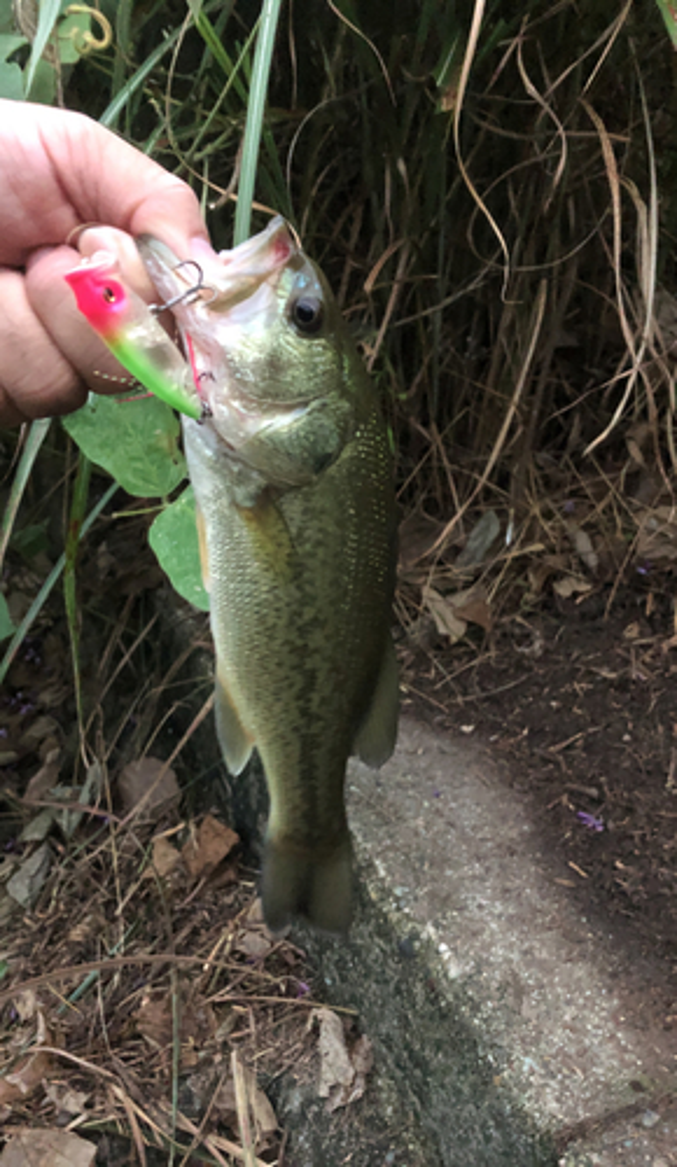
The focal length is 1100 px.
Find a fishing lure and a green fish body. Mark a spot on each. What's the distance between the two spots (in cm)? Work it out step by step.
Fishing lure: at (138, 332), depth ~ 31.5 cm
Green fish body: at (290, 556), depth ~ 38.3 cm
Offset across the image ~ 7.5 cm
Depth offset = 38.3 - 31.5 = 6.8 cm
Straight-line distance = sqrt(offset across the image**2 + depth offset**2) = sqrt(7.5**2 + 6.8**2) = 10.1 cm
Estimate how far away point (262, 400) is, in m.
0.38
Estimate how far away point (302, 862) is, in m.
0.45
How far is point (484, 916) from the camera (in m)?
0.50
